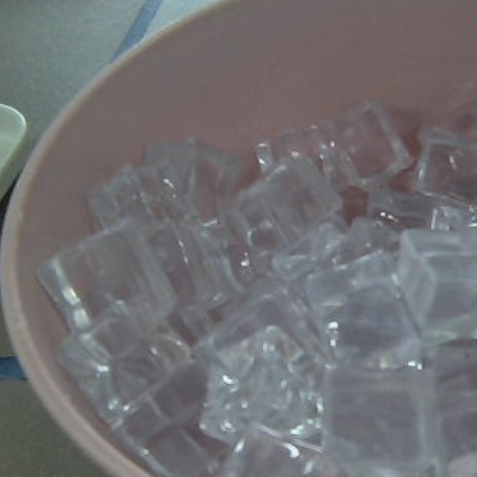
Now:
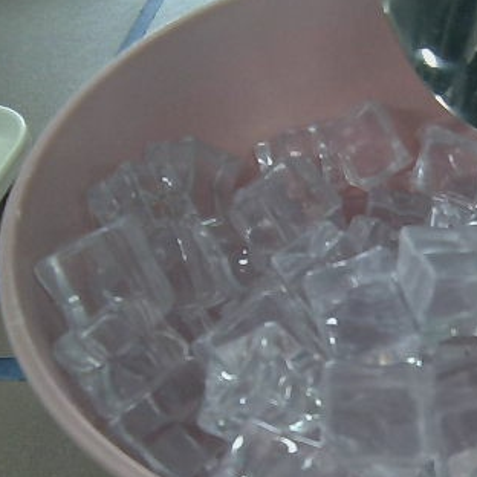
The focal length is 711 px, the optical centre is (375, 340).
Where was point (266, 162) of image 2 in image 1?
[267, 163]
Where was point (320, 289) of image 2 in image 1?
[321, 292]
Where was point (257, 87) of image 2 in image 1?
[258, 88]
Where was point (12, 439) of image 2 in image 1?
[14, 439]
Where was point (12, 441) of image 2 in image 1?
[14, 440]
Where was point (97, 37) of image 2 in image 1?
[97, 35]
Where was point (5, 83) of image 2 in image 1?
[5, 81]
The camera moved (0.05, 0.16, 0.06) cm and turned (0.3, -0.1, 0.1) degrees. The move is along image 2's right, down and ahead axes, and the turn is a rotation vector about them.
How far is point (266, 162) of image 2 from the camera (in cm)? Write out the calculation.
In image 1: (267, 163)
Lens distortion: small
Without the rotation = (267, 163) rotated by (-0.3, 0.1, -0.1) degrees = (268, 167)
Parallax in y = 167 - 162 = 5 px, too small to triangulate
Depth: about 22.6 cm
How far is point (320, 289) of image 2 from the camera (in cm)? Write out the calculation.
In image 1: (321, 292)
Lens distortion: small
Without the rotation = (321, 292) rotated by (-0.3, 0.1, -0.1) degrees = (322, 296)
Parallax in y = 296 - 289 = 7 px, too small to triangulate
Depth: about 16.4 cm
